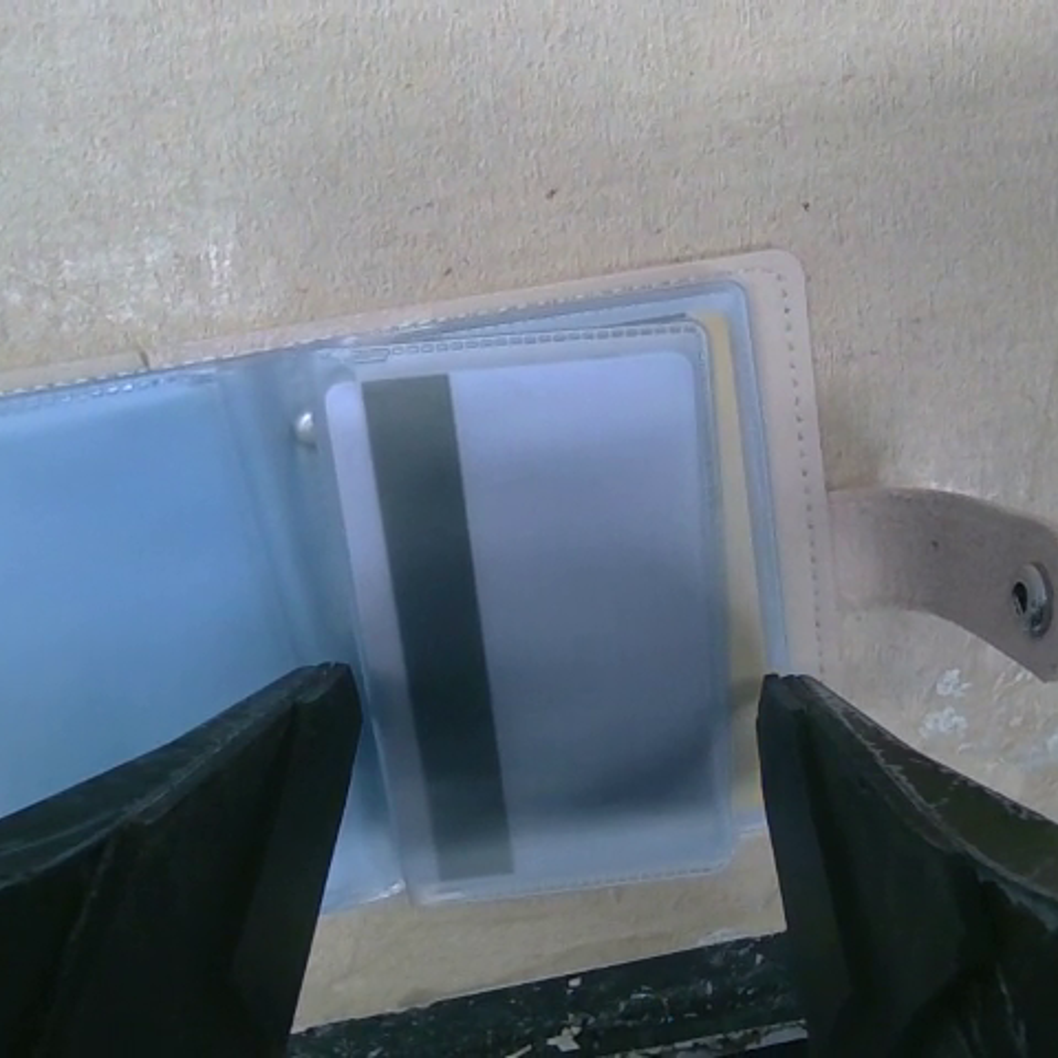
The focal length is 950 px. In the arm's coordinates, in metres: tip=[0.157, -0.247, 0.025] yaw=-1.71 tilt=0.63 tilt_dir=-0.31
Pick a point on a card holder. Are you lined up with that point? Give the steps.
Card holder: at (463, 501)
Going straight down, the gripper lands at: (553, 680)
Error right in the image ≈ -0.013 m
Error up in the image ≈ 0.029 m
Image right, in the arm's axes = (cos(yaw), sin(yaw)) = (cos(-1.71), sin(-1.71)) = (-0.139, -0.990)
Image up, in the arm's axes = (-sin(yaw), cos(yaw)) = (0.990, -0.139)
Move = error right × image right + error up × image up = -0.013 × (-0.139, -0.990) + 0.029 × (0.990, -0.139) = (0.031, 0.009) m
Goal = tip + move = (0.157, -0.247) + (0.031, 0.009) = (0.188, -0.238) m
Distance to move = √(0.031² + 0.009²) = 0.032 m
Lined up (within 0.02 m)? 0.032 ≥ 0.02, so no
